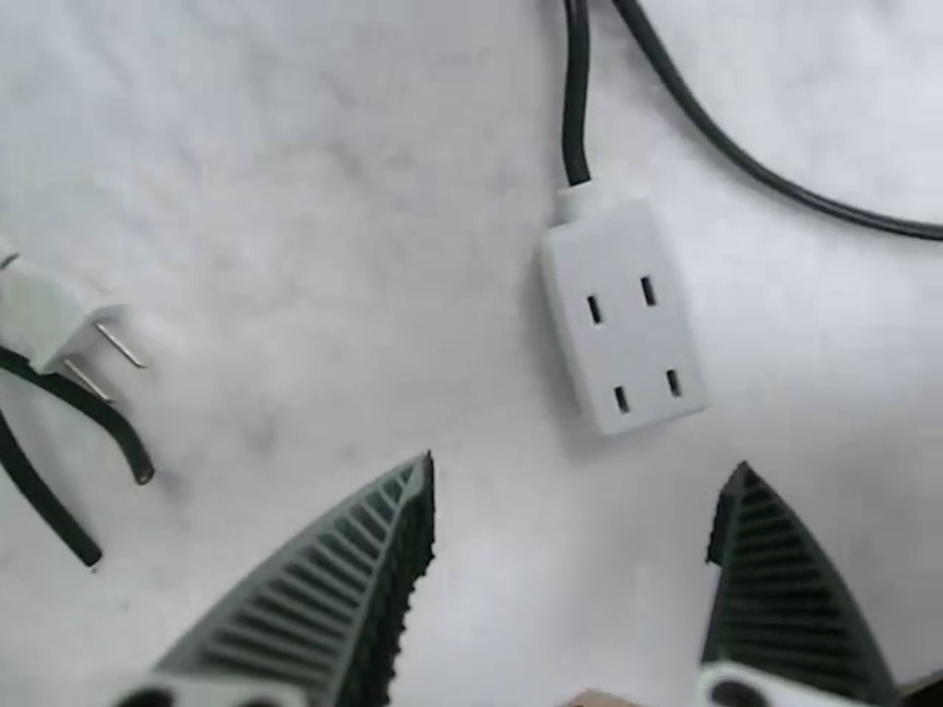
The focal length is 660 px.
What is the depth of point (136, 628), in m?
0.19
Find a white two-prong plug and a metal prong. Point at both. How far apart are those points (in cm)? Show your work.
White two-prong plug: at (53, 315), depth ≈ 16.2 cm
Metal prong: at (112, 339), depth ≈ 16.9 cm
Difference in the image plane ≈ 1.2 cm
Depth difference = 16.9 - 16.2 = 0.7 cm
Total distance = sqrt(difference in the image plane^2 + depth difference^2) = sqrt(1.2^2 + 0.7^2) = 1.4 cm
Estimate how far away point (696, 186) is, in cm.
15.6
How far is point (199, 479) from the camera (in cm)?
18.0
